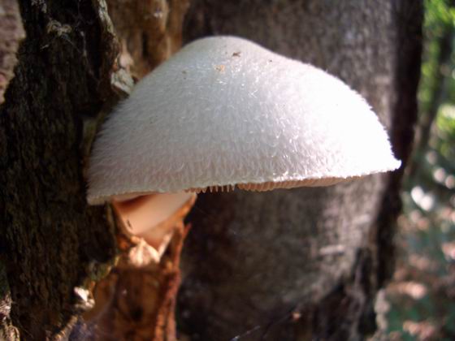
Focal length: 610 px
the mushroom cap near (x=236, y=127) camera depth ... 23.2 cm
